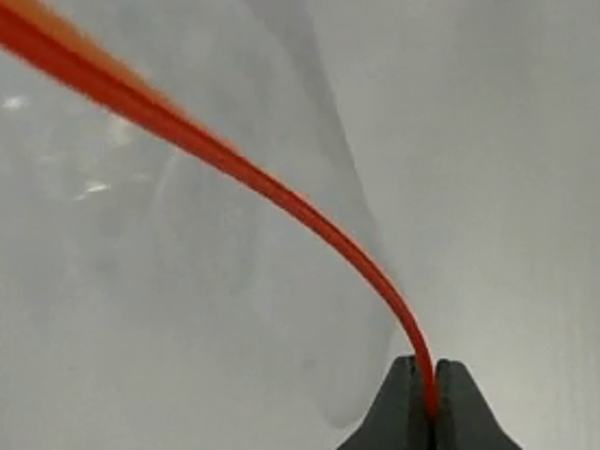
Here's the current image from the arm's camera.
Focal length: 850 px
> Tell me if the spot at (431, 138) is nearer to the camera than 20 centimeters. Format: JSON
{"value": false}
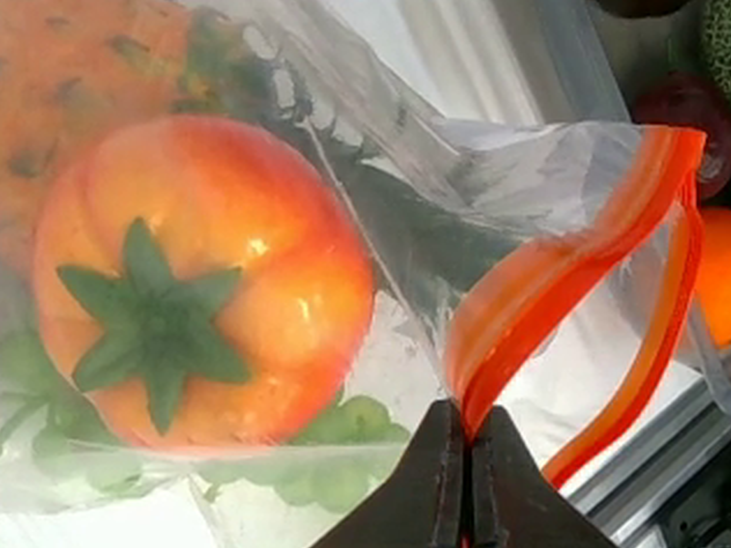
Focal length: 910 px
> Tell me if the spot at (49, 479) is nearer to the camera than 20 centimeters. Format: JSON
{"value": false}
